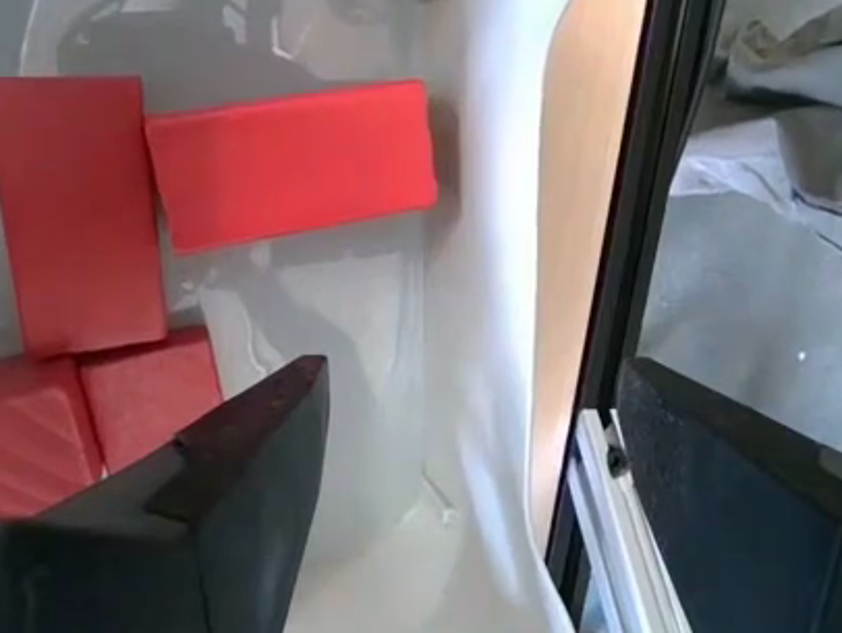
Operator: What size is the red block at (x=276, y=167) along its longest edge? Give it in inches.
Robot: around 2.4 in
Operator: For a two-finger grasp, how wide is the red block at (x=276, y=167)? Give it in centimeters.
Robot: around 3.0 cm
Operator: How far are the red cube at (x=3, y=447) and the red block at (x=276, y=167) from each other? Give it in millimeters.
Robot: around 84 mm
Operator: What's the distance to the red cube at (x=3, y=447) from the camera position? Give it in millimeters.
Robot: around 143 mm
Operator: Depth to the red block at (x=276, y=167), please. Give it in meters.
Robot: around 0.150 m
